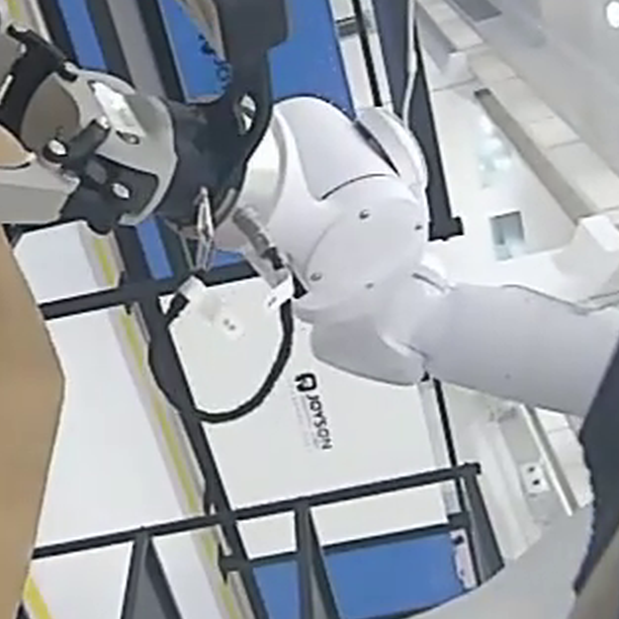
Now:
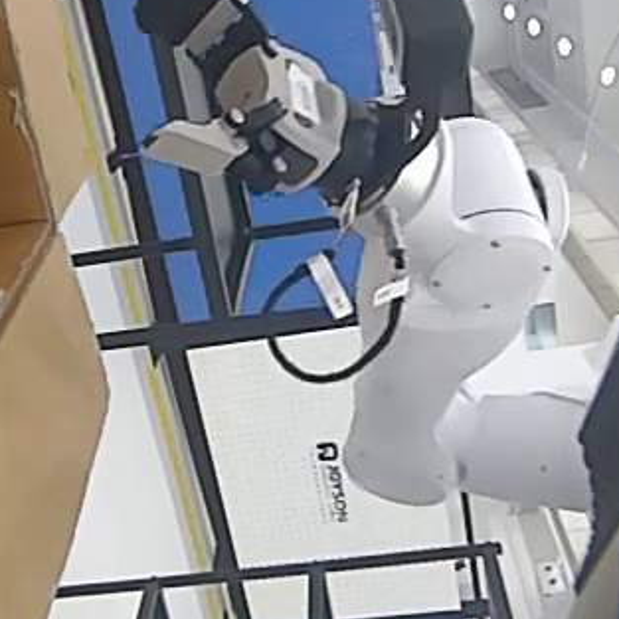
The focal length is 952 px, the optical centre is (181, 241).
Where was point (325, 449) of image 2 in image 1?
[304, 380]
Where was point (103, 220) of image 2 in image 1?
hidden
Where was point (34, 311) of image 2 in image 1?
out of view
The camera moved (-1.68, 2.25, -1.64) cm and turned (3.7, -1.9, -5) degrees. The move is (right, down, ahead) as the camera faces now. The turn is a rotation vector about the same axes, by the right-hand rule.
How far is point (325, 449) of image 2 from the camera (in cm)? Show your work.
Same point in image 1: (304, 380)
Lens distortion: small
Without the rotation = (304, 380) rotated by (-3.7, 1.9, 5) degrees = (322, 456)
Parallax in y = 456 − 449 = 7 px, too small to triangulate
Depth by eye ≈ 373.1 cm
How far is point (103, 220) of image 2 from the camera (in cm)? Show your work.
Same point in image 1: hidden, so can't triangulate
Depth by eye ≈ 359.4 cm
